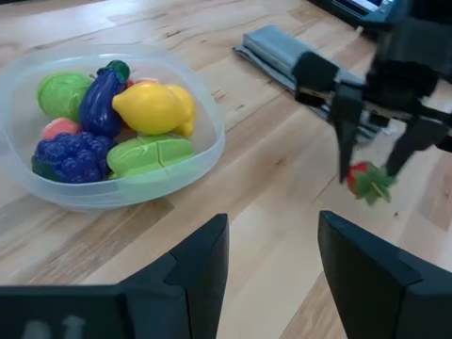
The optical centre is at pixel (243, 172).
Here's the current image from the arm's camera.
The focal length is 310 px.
Give the dark purple aubergine's location relative to the fingertip point as (x, y, z) in centimetres; axes follow the camera with x right, y down, z forward.

(-12.6, -6.3, 13.4)

